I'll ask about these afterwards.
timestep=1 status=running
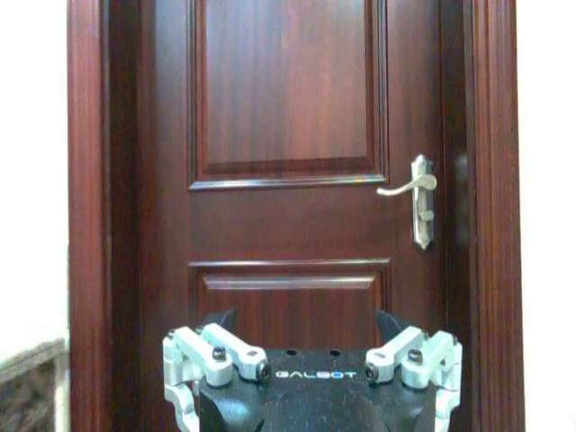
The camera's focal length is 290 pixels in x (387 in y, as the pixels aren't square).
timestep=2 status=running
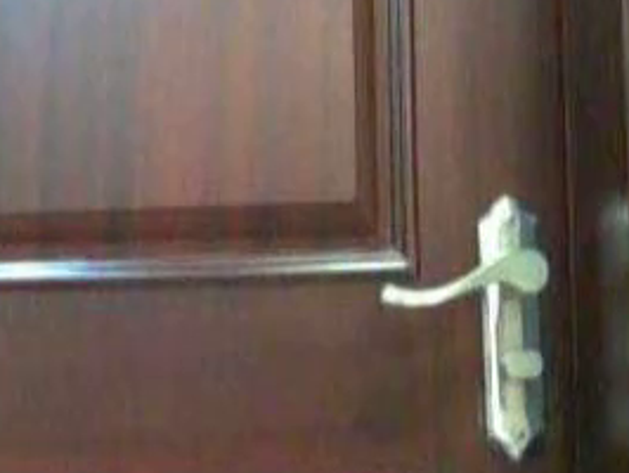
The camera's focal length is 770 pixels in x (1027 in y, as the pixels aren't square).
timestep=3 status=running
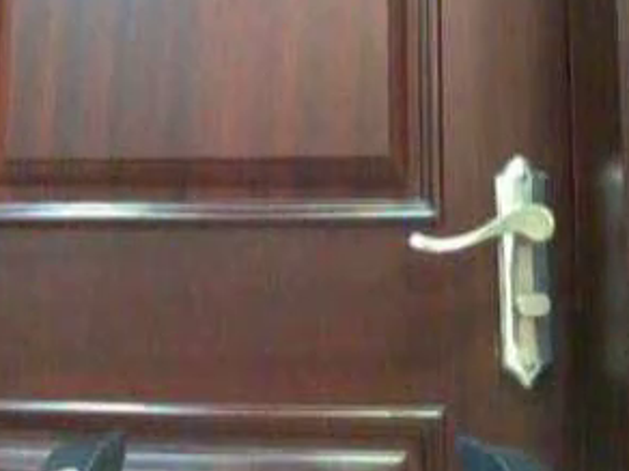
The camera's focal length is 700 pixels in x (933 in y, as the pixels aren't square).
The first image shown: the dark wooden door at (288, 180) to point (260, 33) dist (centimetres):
26
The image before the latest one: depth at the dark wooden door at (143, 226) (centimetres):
60
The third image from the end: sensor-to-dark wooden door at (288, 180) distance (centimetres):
64
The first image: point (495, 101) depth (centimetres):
51
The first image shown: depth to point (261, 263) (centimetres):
64
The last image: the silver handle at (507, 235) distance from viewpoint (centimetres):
61
